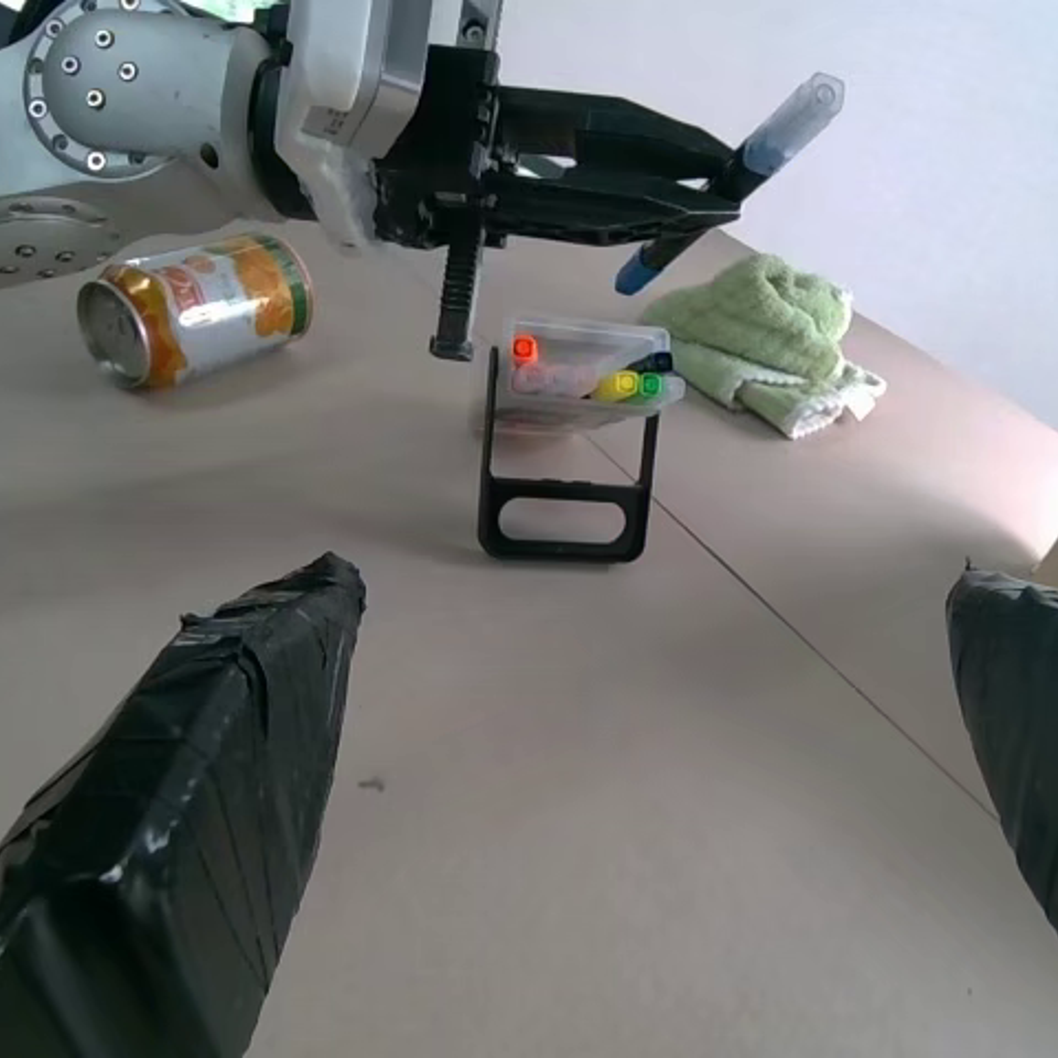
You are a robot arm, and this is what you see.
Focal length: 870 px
What does the yellow-labelled tin can near (197, 311) measure lengthwise?
A: 21.2 cm
B: 39.7 cm
C: 74.1 cm
D: 11.4 cm
D
Find which of the pen holder near (587, 371) and the yellow-labelled tin can near (197, 311) lies farther from the camera.
A: the yellow-labelled tin can
B: the pen holder
A
How far should the jaws open to grab the yellow-labelled tin can near (197, 311)?
A: 3.2 cm
B: 5.9 cm
B
